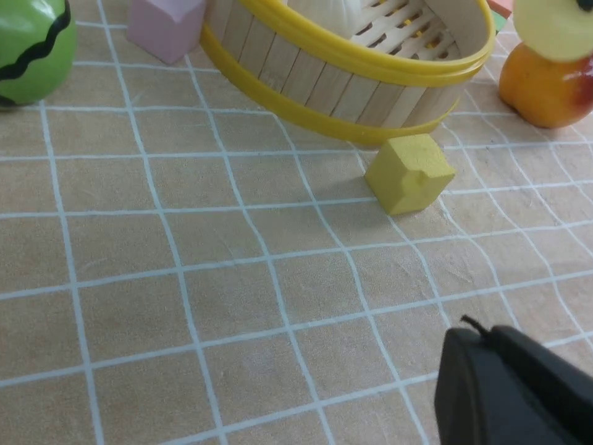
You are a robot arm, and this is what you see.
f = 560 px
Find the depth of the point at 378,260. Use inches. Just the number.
12.8

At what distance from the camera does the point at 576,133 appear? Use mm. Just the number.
503

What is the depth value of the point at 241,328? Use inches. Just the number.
10.4

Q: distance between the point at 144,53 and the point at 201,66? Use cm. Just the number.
3.7

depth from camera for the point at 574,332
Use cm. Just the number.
35.1

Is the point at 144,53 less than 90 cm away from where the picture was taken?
Yes

